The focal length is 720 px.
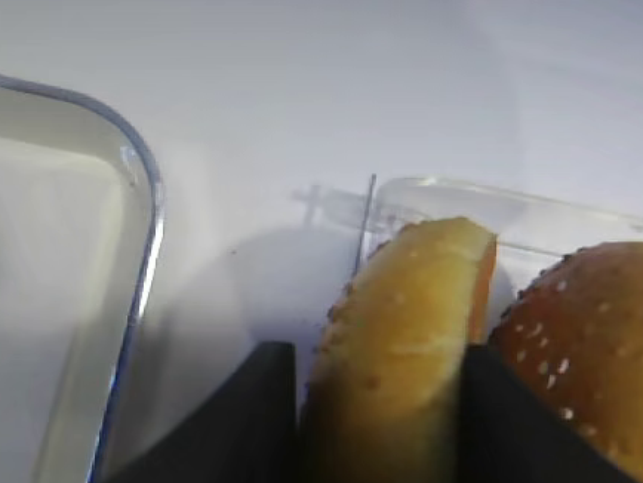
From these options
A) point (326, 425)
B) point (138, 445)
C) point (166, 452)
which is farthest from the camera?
point (138, 445)

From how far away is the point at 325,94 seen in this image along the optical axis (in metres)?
0.21

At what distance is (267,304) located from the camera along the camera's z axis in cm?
20.7

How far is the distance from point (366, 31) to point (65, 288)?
0.371 ft

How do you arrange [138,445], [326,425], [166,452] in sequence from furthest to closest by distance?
1. [138,445]
2. [326,425]
3. [166,452]

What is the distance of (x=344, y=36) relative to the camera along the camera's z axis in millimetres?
217

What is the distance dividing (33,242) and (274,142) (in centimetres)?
7.1

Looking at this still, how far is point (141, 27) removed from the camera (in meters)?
0.22

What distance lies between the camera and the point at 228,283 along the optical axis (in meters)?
0.21

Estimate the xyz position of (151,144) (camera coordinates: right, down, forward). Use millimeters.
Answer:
(-48, -28, 213)

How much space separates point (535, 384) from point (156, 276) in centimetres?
11.8

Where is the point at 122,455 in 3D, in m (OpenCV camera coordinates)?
(-0.053, 0.058, 0.202)

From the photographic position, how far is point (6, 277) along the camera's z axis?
0.676 ft

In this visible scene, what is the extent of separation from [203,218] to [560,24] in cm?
12.3

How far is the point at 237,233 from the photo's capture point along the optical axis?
0.21 metres

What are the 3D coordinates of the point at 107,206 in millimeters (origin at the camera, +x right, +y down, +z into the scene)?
(-59, -10, 209)

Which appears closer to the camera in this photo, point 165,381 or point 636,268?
point 636,268

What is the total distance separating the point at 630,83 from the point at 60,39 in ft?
0.56

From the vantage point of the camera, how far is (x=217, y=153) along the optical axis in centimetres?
21.2

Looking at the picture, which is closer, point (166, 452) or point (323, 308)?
point (166, 452)

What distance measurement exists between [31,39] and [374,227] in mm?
112

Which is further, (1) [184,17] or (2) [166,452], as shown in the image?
(1) [184,17]

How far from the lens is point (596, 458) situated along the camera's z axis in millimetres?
81
